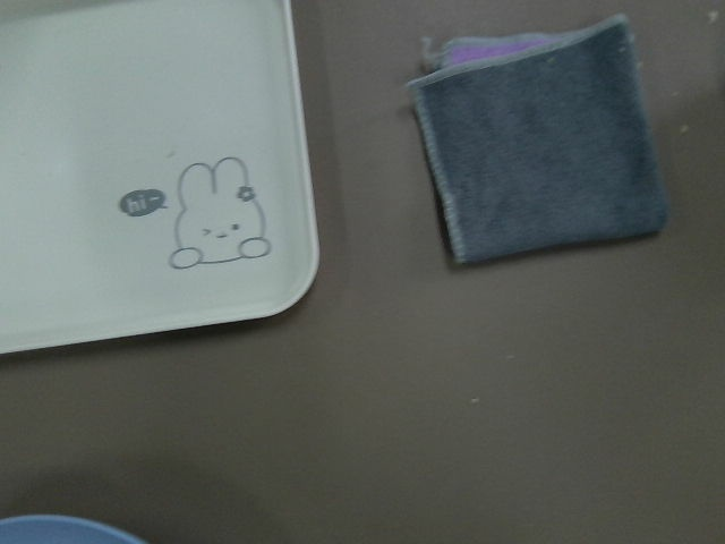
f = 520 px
Camera distance of pixel column 665, row 357? Use cm.
29.2 centimetres or so.

please estimate depth for pixel column 151, row 519
Use cm.
Depth: 29.6 centimetres.

Length of the straight line joining pixel column 151, row 519 and pixel column 160, row 304? Use cm.
12.2 centimetres

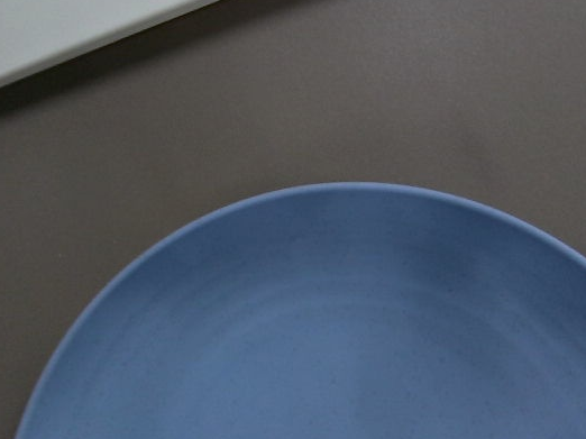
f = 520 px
Camera distance of pixel column 205, row 6? Use cm.
21.8 centimetres or so.

please estimate depth for pixel column 173, row 26
Use cm.
Depth: 21.8 centimetres.

Length of the straight line joining pixel column 173, row 26 and pixel column 188, row 28? Use cm.
0.7 centimetres

